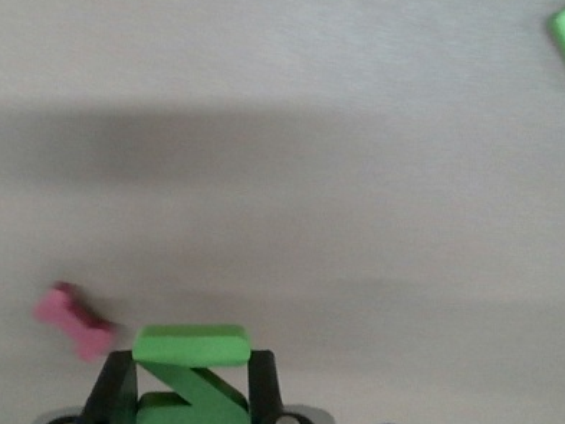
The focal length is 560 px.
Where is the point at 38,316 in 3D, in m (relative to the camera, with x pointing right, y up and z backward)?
(-0.099, -0.042, -0.219)

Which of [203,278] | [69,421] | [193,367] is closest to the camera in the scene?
[69,421]

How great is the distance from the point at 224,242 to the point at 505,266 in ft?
0.352

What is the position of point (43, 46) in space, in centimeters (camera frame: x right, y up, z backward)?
(-9.0, 6.2, -19.7)

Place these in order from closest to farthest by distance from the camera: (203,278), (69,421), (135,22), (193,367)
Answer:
(69,421), (193,367), (135,22), (203,278)

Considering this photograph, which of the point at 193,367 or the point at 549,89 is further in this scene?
the point at 549,89

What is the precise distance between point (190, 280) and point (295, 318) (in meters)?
0.044

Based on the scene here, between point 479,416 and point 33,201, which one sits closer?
point 33,201

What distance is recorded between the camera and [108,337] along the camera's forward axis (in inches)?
8.64

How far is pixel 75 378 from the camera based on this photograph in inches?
9.00

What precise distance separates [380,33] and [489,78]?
43 mm

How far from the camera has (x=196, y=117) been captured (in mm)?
205

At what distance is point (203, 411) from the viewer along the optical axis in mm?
148

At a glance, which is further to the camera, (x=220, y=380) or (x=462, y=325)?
(x=462, y=325)

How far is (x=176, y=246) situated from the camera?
0.711 ft

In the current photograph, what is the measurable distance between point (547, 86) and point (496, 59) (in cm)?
2.1

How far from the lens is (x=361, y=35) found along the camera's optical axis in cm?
20.1

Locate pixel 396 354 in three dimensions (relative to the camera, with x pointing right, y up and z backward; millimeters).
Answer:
(44, -56, -229)

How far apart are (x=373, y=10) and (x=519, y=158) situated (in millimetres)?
77

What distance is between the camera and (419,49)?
203 mm

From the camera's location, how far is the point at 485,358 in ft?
0.757

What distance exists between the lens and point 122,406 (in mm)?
139

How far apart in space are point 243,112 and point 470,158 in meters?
0.086
